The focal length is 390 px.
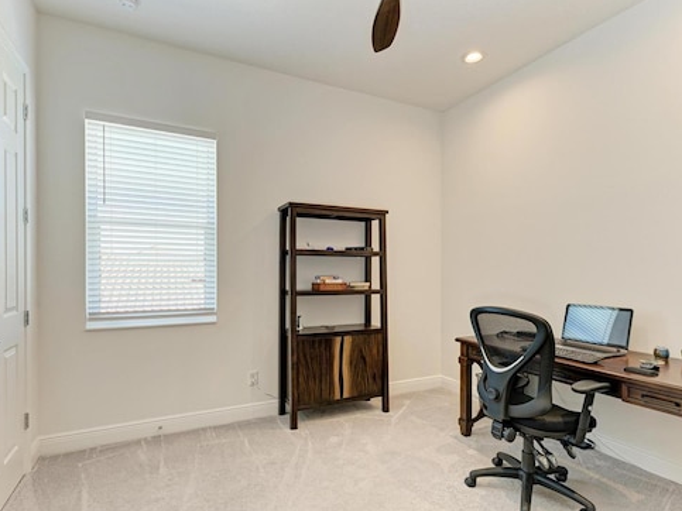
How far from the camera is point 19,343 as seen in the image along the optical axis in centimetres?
225

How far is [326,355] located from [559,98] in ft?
9.20

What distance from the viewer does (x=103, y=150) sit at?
2.90m

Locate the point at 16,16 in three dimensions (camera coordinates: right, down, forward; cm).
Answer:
(-189, -139, 228)

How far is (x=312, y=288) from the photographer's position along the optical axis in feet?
11.3

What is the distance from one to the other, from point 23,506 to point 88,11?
3102 millimetres

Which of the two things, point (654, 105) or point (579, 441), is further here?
point (654, 105)

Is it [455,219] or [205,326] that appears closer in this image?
[205,326]

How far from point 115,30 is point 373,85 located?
217 cm

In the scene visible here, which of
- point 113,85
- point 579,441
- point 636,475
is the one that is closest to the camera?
point 579,441

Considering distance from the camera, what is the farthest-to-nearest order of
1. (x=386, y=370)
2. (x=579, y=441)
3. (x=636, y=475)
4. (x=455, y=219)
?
(x=455, y=219) → (x=386, y=370) → (x=636, y=475) → (x=579, y=441)

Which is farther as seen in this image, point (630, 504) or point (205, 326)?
point (205, 326)

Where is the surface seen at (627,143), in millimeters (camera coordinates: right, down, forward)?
(1961, -764, 2757)

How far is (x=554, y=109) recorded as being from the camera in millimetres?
3234

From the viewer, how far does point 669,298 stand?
8.21 feet

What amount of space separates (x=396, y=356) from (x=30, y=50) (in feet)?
12.5

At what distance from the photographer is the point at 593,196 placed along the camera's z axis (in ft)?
9.64

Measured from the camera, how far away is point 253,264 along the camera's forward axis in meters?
3.38

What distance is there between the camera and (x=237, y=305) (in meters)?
3.30

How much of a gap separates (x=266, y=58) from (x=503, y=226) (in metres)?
2.55

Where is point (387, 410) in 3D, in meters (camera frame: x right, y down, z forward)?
(0.42, 1.41, 3.49)

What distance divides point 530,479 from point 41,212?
350 cm

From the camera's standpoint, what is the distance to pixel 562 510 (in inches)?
81.2
